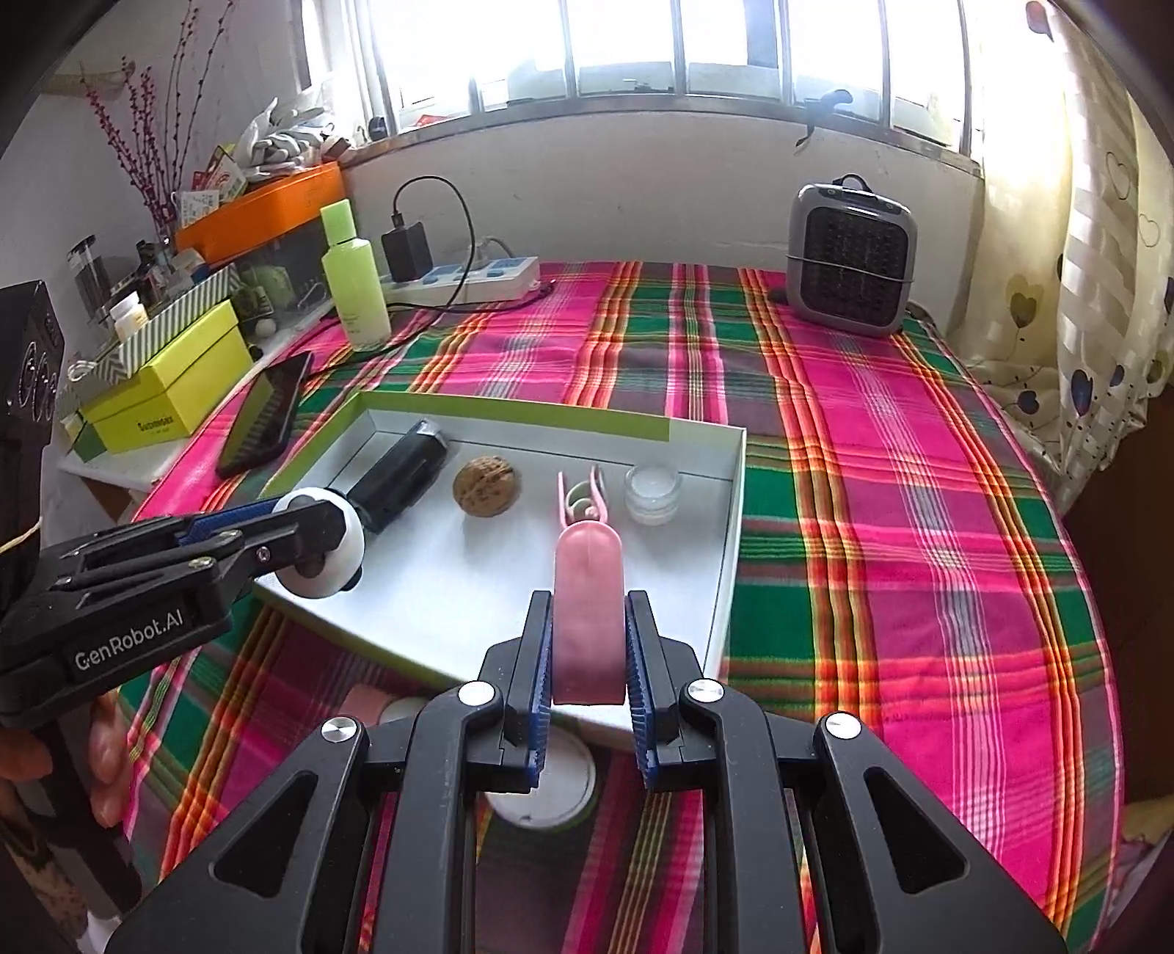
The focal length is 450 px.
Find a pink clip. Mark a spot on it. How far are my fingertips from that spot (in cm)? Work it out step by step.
Where the fingertips would meet: pixel (587, 616), depth ≈ 12.9 cm
Pink clip: pixel (588, 660), depth ≈ 10.3 cm
Ahead = object depth − fingertip depth = 10.3 − 12.9 = -2.6 cm
Right of the fingertips ≈ 0.0 cm
Down from the fingertips ≈ 0.4 cm
Total distance = √(ahead² + right² + down²) = √((-2.6)² + 0.0² + 0.4²) = 2.6 cm
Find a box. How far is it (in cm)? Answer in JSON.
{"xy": [446, 584], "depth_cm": 20.0}
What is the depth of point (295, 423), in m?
0.319
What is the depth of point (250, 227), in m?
0.389
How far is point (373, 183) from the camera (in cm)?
52.1
